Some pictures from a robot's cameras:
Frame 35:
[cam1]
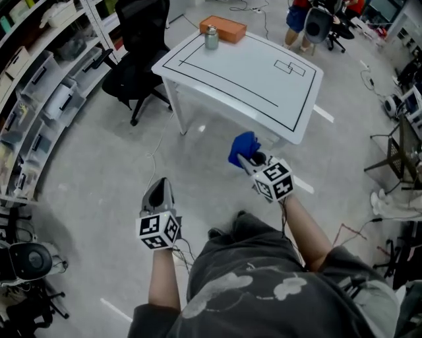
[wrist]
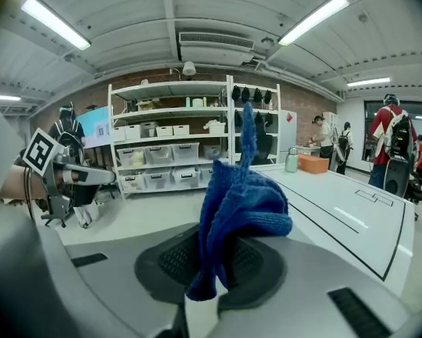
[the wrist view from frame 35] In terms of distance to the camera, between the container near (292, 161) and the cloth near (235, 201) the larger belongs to the container.
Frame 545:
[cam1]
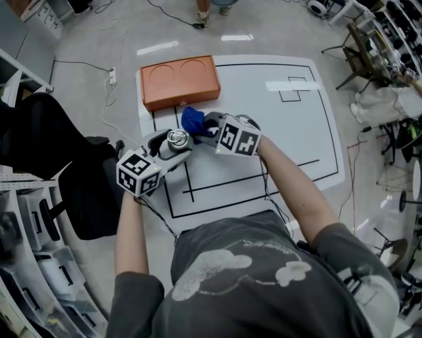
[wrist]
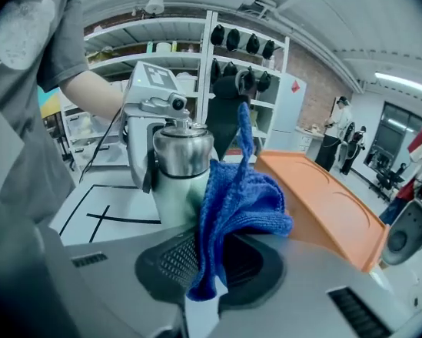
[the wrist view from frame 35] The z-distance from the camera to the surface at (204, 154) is 195 centimeters.
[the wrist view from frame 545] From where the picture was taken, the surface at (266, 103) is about 129 centimeters away.
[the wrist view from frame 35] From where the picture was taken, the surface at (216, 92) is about 200 centimeters away.
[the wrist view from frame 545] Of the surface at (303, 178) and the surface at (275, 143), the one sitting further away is the surface at (275, 143).
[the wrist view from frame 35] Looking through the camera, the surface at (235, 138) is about 206 centimeters away.
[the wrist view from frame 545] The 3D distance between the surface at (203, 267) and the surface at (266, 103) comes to 169 centimeters.
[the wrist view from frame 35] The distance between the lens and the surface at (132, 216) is 147 centimeters.
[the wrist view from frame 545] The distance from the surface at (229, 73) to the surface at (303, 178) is 132 centimeters.
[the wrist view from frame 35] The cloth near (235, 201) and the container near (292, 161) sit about 66 centimeters from each other.
